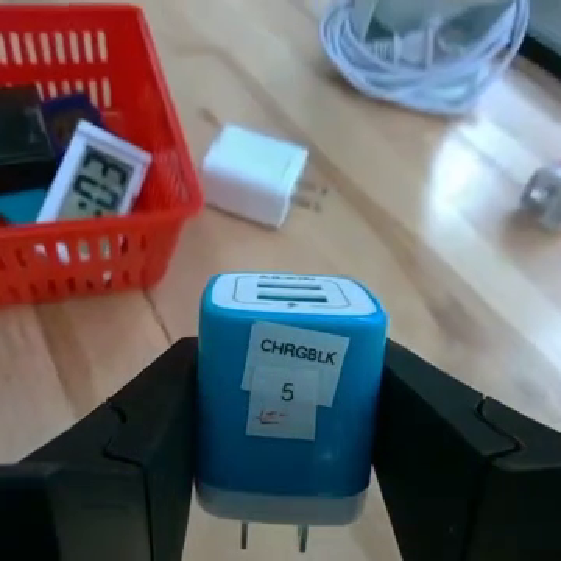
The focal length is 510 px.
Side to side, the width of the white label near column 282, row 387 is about 11 millimeters.
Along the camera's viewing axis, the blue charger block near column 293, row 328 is 83 millimeters out.
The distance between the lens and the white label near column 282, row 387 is 85 millimeters.
